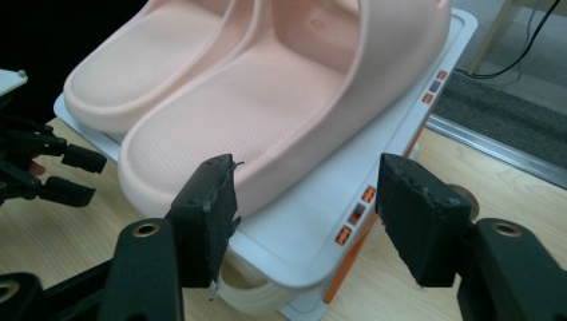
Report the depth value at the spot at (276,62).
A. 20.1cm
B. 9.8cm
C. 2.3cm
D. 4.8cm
A. 20.1cm
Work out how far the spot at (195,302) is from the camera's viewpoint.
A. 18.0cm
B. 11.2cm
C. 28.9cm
C. 28.9cm
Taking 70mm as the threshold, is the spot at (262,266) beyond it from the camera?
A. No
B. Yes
B. Yes
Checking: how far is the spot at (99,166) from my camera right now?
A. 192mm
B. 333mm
B. 333mm
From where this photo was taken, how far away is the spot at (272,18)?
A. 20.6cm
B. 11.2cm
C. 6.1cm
A. 20.6cm
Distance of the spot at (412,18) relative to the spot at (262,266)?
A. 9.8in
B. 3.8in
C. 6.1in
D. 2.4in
C. 6.1in
